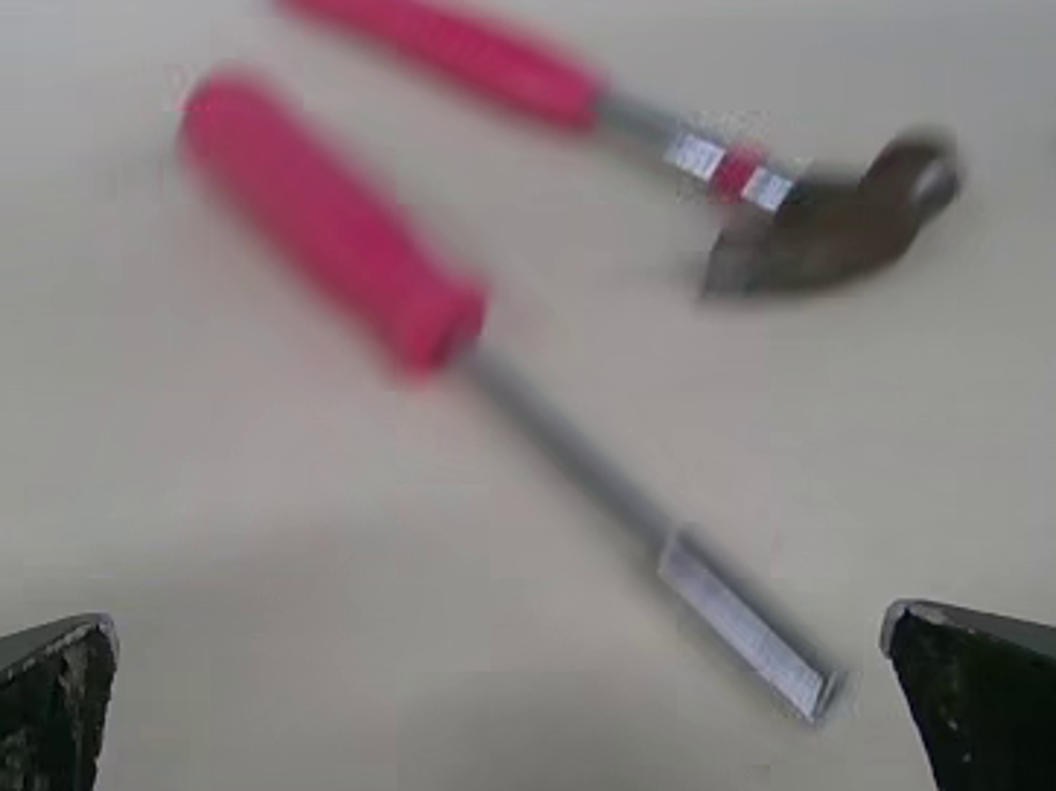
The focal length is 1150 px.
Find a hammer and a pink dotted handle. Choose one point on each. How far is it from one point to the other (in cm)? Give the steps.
Hammer: pixel (809, 232), depth: about 21.9 cm
Pink dotted handle: pixel (258, 150), depth: about 21.0 cm
Offset in the image plane: about 10.6 cm
Depth offset = 21.9 - 21.0 = 0.9 cm
Total distance = sqrt(offset in the image plane^2 + depth offset^2) = sqrt(10.6^2 + 0.9^2) = 10.6 cm
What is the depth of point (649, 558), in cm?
16.3
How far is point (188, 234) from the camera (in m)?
0.202
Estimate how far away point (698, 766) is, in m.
0.141
